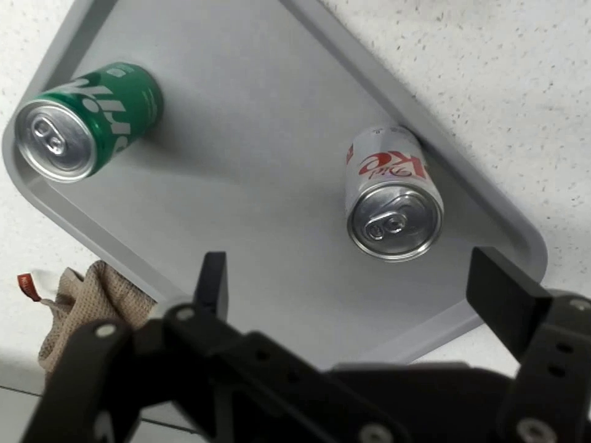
Query: Looking at the Sprite can at pixel x=85, y=119, how wide is it?
Result: 5.1 centimetres
Query: depth check: the grey tray at pixel x=228, y=185 vs the Sprite can at pixel x=85, y=119, which is farther
Result: The grey tray
Query: How far is the grey tray at pixel x=228, y=185 to the Sprite can at pixel x=85, y=119?
Result: 14.4 centimetres
